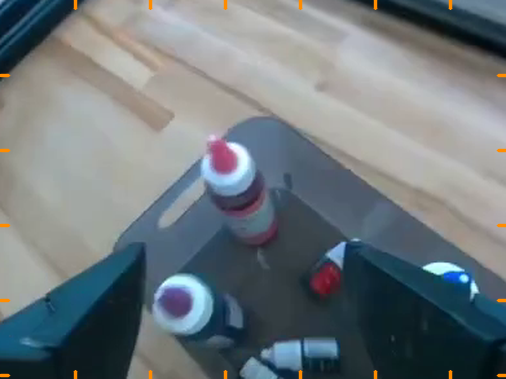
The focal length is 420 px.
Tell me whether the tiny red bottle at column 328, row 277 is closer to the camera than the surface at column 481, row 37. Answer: Yes
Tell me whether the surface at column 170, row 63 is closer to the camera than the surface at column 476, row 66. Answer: No
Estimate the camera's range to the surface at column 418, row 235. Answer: 30.4cm from the camera.
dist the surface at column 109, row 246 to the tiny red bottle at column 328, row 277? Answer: 17.4cm or so.
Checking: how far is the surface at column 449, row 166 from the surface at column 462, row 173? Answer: About 1.0cm apart.
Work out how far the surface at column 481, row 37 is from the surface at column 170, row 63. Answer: approx 26.9cm
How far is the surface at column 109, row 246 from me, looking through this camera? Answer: That's 33.5cm.
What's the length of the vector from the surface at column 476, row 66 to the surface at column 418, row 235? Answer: Around 15.3cm, point to point.
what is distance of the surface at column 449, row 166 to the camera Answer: The surface at column 449, row 166 sits about 32.1cm away.
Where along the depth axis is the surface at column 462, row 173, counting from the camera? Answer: Estimated at 31.7cm.
